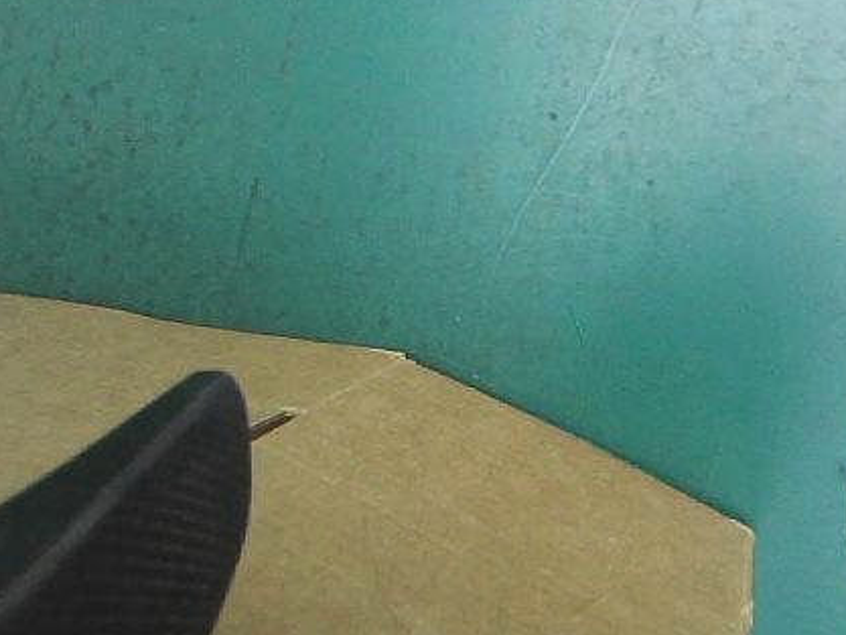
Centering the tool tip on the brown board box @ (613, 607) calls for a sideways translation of 1.2 cm right.
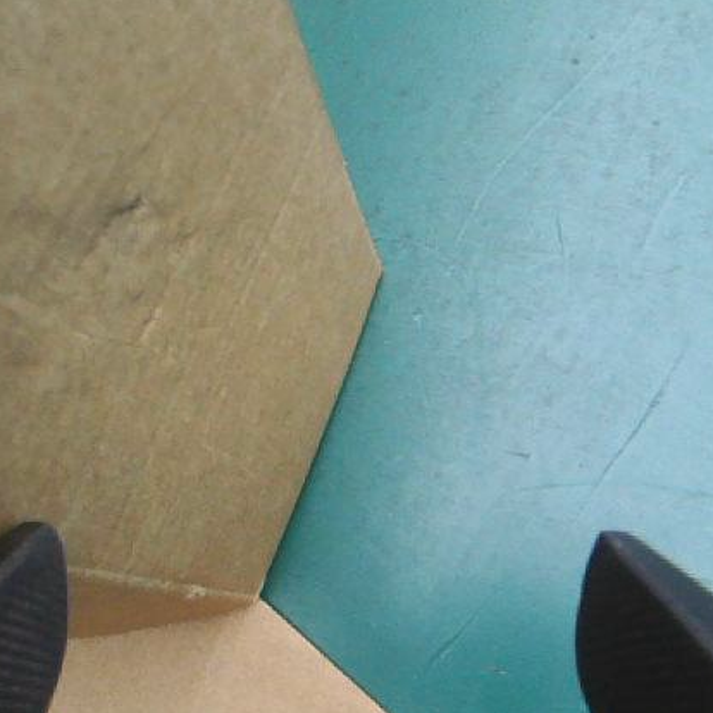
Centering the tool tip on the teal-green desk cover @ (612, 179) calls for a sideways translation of 8.5 cm right.
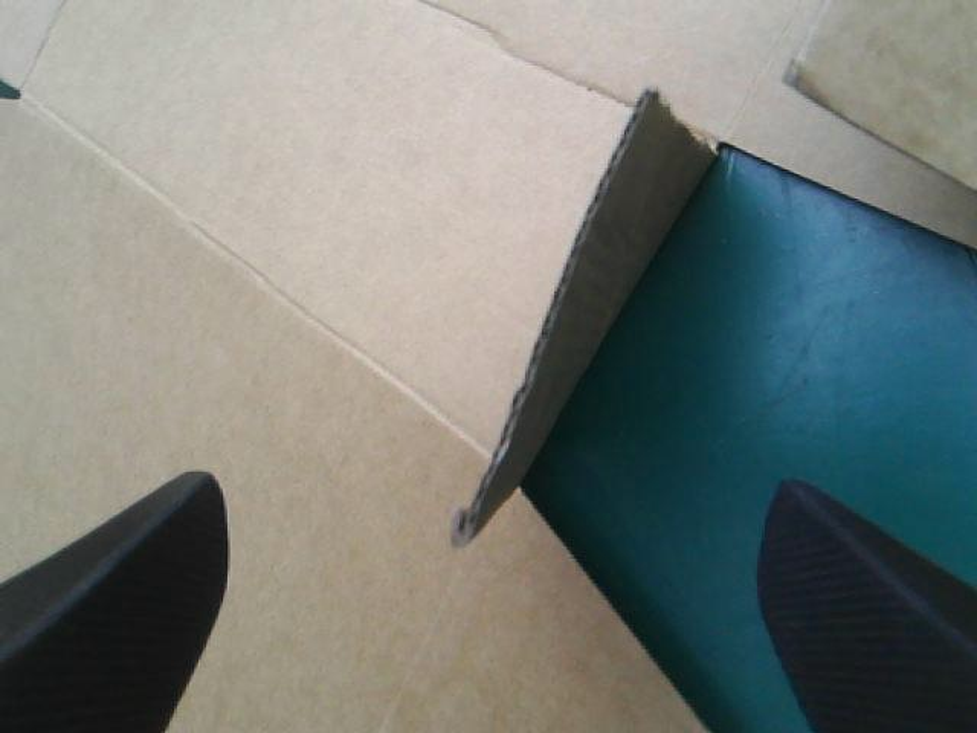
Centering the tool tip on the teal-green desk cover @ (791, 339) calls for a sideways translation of 7.1 cm right.
